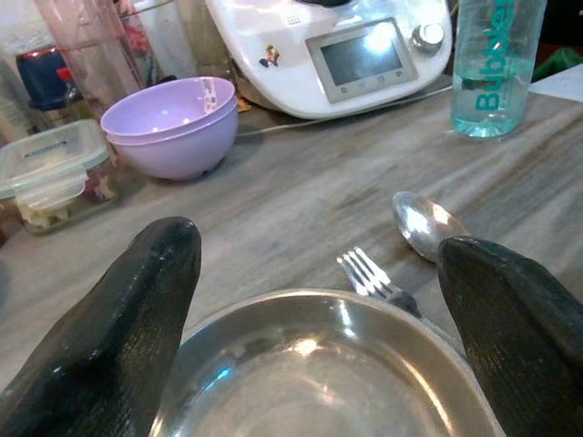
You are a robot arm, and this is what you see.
what depth is the plate at pixel (x=311, y=373) at
[cm] Answer in a sentence.
Answer: By my estimate, the plate at pixel (x=311, y=373) is 18.8 centimeters from the camera.
What distance is the spot at pixel (x=219, y=74) from the camera at in cm? Answer in a sentence.
Answer: The spot at pixel (x=219, y=74) sits 60.9 centimeters from the camera.
Estimate depth: the spot at pixel (x=230, y=231). [cm] Answer in a sentence.
Answer: The estimated depth of the spot at pixel (x=230, y=231) from the camera is 31.5 centimeters.
